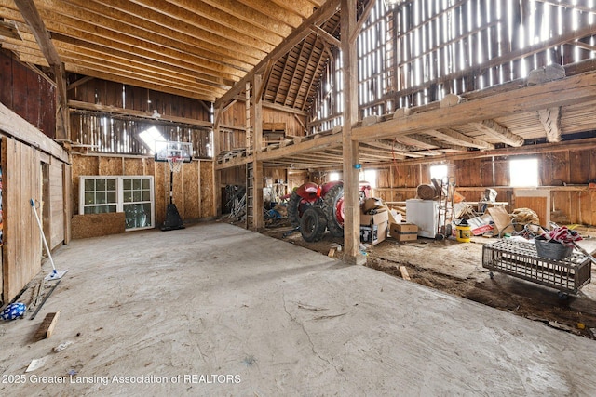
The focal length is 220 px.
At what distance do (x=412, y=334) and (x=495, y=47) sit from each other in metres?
10.8

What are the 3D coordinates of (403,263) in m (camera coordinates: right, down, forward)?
(2.14, 1.32, 4.54)

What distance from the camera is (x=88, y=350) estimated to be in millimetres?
2135

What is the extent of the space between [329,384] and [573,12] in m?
11.5

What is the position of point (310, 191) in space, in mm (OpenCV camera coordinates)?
(397, -206, 7070)

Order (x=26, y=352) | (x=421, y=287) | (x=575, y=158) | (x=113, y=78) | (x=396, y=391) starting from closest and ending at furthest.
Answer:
(x=396, y=391) < (x=26, y=352) < (x=421, y=287) < (x=575, y=158) < (x=113, y=78)

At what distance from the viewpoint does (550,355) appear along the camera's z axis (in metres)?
1.95

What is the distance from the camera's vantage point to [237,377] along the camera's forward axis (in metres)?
1.77

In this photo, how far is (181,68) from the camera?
813 cm

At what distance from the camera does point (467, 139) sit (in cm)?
533

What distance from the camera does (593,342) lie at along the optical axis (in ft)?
6.93

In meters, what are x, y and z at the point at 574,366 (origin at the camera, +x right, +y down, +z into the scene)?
(2.25, 1.37, 1.83)

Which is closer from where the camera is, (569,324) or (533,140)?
(569,324)

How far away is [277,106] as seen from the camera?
13.9 metres

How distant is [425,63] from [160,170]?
1257cm

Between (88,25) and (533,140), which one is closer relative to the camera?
(88,25)

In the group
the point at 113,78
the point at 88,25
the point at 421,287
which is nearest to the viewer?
the point at 421,287

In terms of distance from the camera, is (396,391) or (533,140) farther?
(533,140)

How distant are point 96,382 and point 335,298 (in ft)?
8.12

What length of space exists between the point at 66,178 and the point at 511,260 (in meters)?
11.2

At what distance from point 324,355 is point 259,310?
1.07 metres

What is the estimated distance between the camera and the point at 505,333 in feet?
7.43

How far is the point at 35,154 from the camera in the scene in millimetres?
4270
